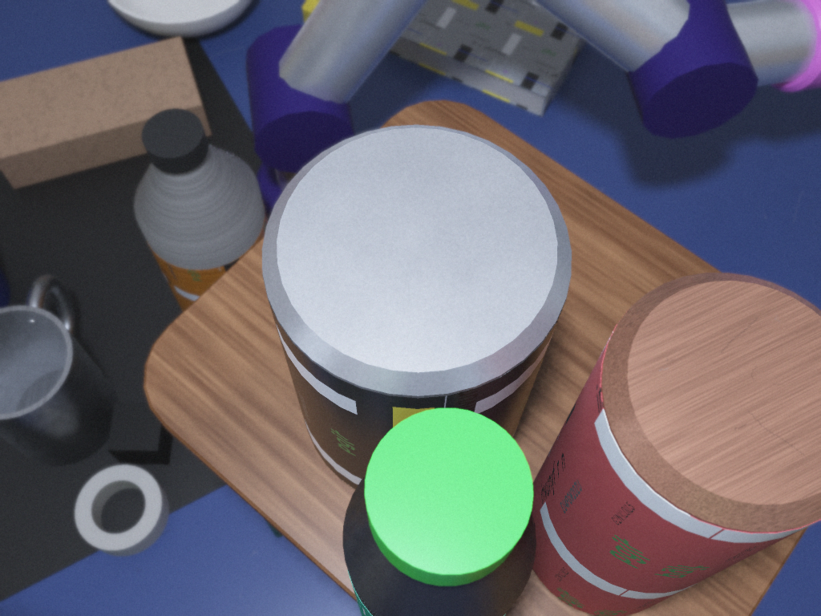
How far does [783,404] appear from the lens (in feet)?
0.541

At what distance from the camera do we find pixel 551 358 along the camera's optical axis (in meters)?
0.314

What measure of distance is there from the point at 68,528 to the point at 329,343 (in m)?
0.411

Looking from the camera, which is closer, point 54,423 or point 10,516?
point 54,423

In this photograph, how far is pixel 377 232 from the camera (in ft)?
0.683

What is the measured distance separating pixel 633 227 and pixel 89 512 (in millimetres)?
365

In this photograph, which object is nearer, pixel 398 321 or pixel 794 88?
pixel 398 321

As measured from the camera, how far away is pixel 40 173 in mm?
638

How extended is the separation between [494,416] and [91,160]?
0.509 metres

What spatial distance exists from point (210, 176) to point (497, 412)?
0.275 m

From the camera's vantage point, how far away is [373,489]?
0.514ft

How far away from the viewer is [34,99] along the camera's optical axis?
2.077ft

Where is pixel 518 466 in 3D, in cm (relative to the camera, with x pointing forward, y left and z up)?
(15.9, -1.9, -2.9)

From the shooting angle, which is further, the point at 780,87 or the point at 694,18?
the point at 780,87

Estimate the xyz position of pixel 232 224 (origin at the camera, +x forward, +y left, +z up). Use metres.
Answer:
(0.469, 0.094, 0.044)

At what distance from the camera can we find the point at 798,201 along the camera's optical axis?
647 mm

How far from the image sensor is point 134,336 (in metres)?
0.594
